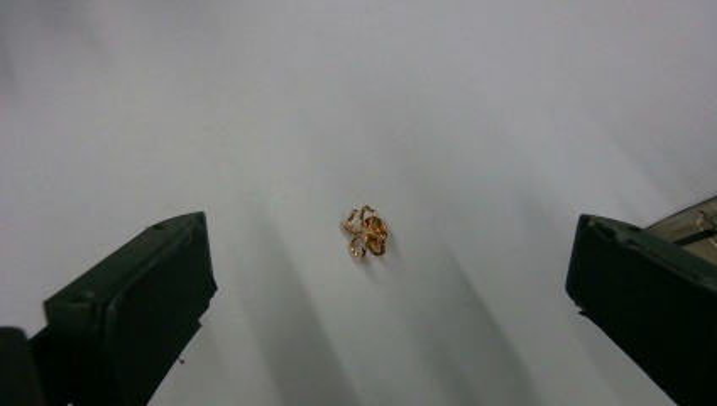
- What's the distance from my viewpoint to the box at [689, 224]?
- About 10.6 cm
- How broad is the trinket at [364, 232]?
- About 1.2 cm
